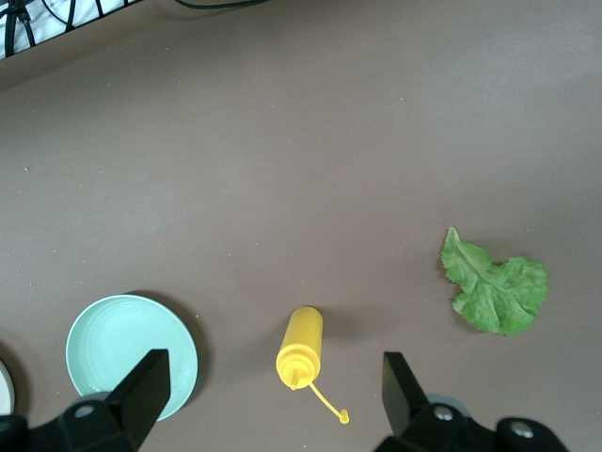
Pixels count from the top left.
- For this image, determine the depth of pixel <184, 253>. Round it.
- 53 cm.
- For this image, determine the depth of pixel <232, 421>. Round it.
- 55 cm.
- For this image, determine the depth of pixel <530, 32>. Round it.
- 46 cm.
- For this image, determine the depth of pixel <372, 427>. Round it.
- 53 cm.
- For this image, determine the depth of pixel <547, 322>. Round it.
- 50 cm.
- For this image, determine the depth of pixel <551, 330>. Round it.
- 50 cm.
